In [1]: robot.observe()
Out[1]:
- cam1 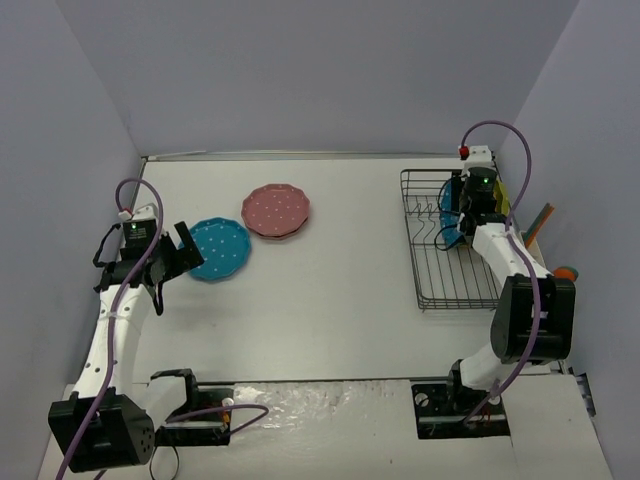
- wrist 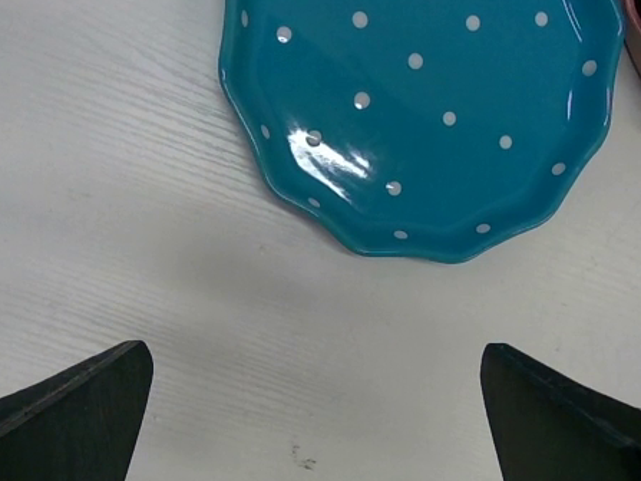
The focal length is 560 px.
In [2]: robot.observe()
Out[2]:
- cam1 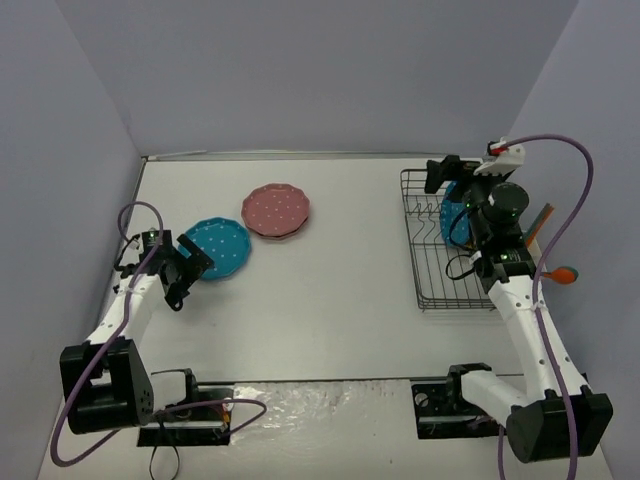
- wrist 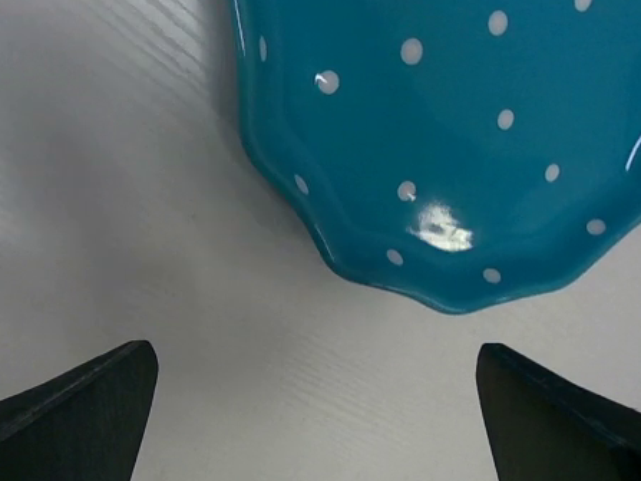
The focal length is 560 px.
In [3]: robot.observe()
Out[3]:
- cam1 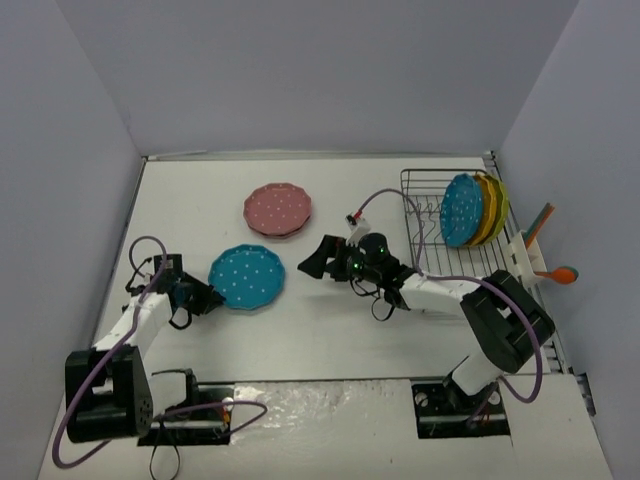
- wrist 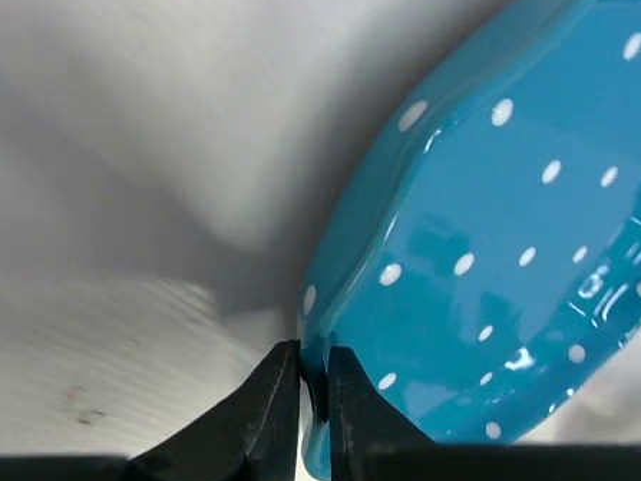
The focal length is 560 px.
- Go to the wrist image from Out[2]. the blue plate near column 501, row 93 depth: 19.7cm.
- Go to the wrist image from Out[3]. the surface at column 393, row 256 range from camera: 15.6cm.
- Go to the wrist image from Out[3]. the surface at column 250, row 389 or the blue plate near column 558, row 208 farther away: The blue plate near column 558, row 208.
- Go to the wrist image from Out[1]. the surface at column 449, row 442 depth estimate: 30.7cm.
